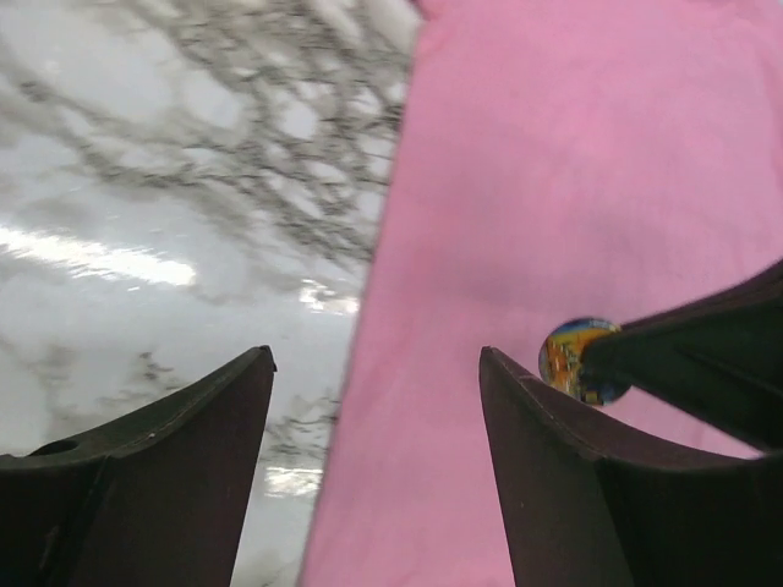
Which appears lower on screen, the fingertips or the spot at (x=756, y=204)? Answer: The fingertips.
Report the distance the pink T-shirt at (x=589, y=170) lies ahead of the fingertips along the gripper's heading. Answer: 0.225 m.
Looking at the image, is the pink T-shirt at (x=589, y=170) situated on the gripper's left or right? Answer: Right.
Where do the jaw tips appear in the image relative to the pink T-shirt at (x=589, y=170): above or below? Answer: Below.
